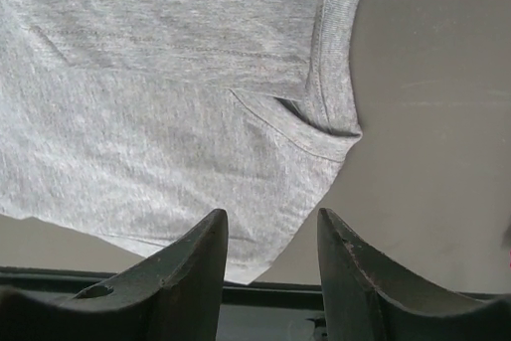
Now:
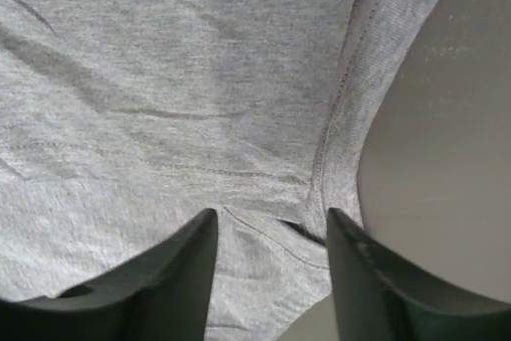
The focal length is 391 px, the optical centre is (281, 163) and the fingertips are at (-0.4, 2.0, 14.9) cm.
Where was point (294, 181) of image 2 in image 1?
[295, 59]
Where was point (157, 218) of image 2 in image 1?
[178, 114]
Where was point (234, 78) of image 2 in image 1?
out of view
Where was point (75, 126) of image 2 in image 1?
[114, 13]
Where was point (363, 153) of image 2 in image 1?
[353, 33]
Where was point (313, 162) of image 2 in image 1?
[311, 39]
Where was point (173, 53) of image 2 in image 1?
out of view
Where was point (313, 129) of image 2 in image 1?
[310, 3]
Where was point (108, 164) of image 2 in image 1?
[140, 53]
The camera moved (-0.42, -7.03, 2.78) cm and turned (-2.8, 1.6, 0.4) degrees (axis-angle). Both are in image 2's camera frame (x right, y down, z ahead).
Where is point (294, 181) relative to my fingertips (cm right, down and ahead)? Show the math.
Same point in image 1: (295, 59)
Lens distortion: small
Without the rotation = (295, 59) rotated by (2.8, -1.6, -0.4) degrees = (283, 38)
Shift in y = 38 - 181 = -143 px
Pixels from centre = 38 - 163 = -125 px
Depth = (focal length * move down - pixels from centre * move ahead) / shift = (391 * (-7.03) - (-125) * 2.78) / (-143) = (-2748.73 - (-347.5)) / (-143) = -2401.23 / (-143) = 16.8 cm
Right of the camera = (x - centre x) * depth / focal length = (294 - 281) * 16.8 / 391 = 0.6 cm
Down from the camera = (y - centre y) * depth / focal length = (181 - 163) * 16.8 / 391 = 0.8 cm
From the fingertips = (right, down, depth) - fingertips = (0.6, 0.8, 16.8) - (-0.4, 2.0, 14.9) = (1.0, -1.2, 1.9) cm
Would closing now pinch that exact spot? no
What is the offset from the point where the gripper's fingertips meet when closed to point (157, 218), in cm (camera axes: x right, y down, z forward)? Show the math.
Same point in image 1: (178, 114)
Lens distortion: small
Without the rotation = (178, 114) rotated by (2.8, -1.6, -0.4) degrees = (165, 95)
Shift in y = 95 - 218 = -123 px
Pixels from centre = 95 - 163 = -68 px
Depth = (focal length * move down - pixels from centre * move ahead) / shift = (391 * (-7.03) - (-68) * 2.78) / (-123) = (-2748.73 - (-189.04)) / (-123) = -2559.69 / (-123) = 20.8 cm
Right of the camera = (x - centre x) * depth / focal length = (157 - 281) * 20.8 / 391 = -6.6 cm
Down from the camera = (y - centre y) * depth / focal length = (218 - 163) * 20.8 / 391 = 2.9 cm
From the fingertips = (right, down, depth) - fingertips = (-6.6, 2.9, 20.8) - (-0.4, 2.0, 14.9) = (-6.2, 0.9, 5.9) cm
Would closing now pinch that exact spot? no
